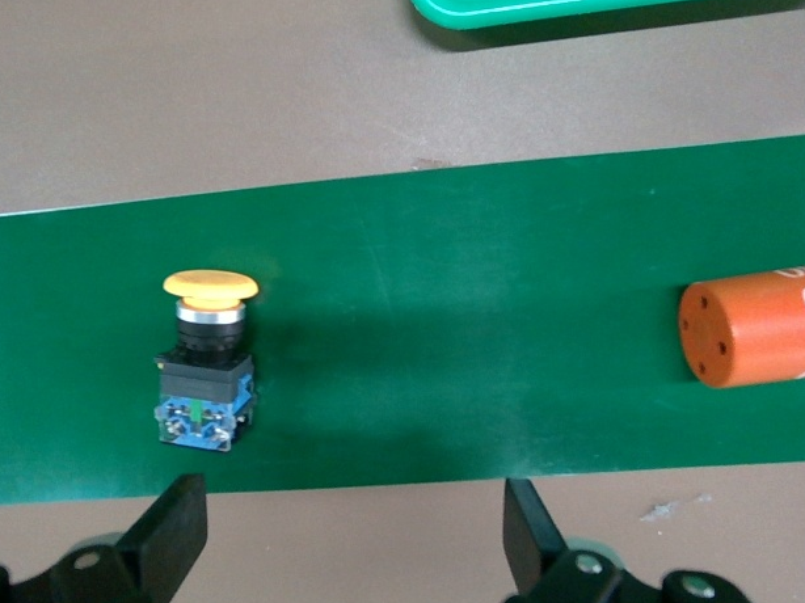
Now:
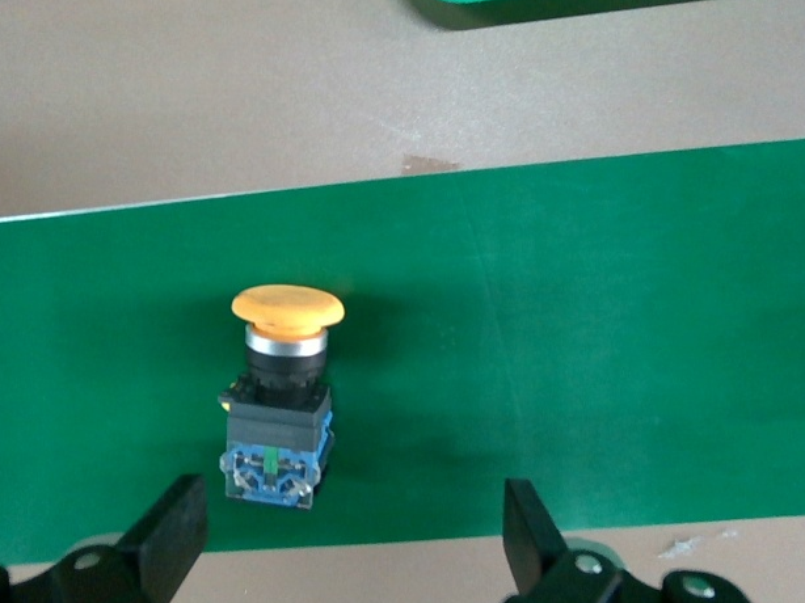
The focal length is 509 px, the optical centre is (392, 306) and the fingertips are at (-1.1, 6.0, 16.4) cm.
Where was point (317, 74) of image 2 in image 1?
[339, 88]
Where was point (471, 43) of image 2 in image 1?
[470, 63]
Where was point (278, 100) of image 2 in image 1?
[305, 110]
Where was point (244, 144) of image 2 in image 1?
[275, 148]
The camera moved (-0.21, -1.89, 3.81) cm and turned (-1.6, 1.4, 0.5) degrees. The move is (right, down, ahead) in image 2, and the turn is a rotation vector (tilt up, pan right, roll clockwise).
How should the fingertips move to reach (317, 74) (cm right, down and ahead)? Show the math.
Match in image 1: (339, 88)
Lens distortion: small
With the camera's turn undone = (339, 88) rotated by (1.6, -1.4, -0.5) degrees = (324, 71)
Shift in x = 324 − 317 = 7 px, too small to triangulate
Depth ≈ 24.6 cm
Right of the camera = (x − centre x) × depth ÷ focal length = (317 − 392) × 24.6 ÷ 509 = -3.6 cm
Down from the camera = (y − centre y) × depth ÷ focal length = (74 − 306) × 24.6 ÷ 509 = -11.2 cm
From the fingertips = (right, down, depth) − fingertips = (-3.6, -11.2, 24.6) − (-1.1, 6.0, 16.4) = (-2.5, -17.2, 8.2) cm
Between the fingers? no
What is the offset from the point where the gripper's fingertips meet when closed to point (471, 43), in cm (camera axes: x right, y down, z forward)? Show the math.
Match in image 1: (470, 63)
Lens distortion: small
With the camera's turn undone = (470, 63) rotated by (1.6, -1.4, -0.5) degrees = (456, 46)
Shift in x = 456 − 471 = -15 px
Pixels from centre = 456 − 392 = 64 px
Depth = (focal length × move right − pixels from centre × move ahead) ÷ shift = (509 × (-0.21) − 64 × 3.81) ÷ (-15) = (-106.89 − 243.84) ÷ (-15) = -350.73 ÷ (-15) = 23.4 cm
Right of the camera = (x − centre x) × depth ÷ focal length = (471 − 392) × 23.4 ÷ 509 = 3.6 cm
Down from the camera = (y − centre y) × depth ÷ focal length = (43 − 306) × 23.4 ÷ 509 = -12.1 cm
From the fingertips = (right, down, depth) − fingertips = (3.6, -12.1, 23.4) − (-1.1, 6.0, 16.4) = (4.7, -18.1, 7.0) cm
Between the fingers? no
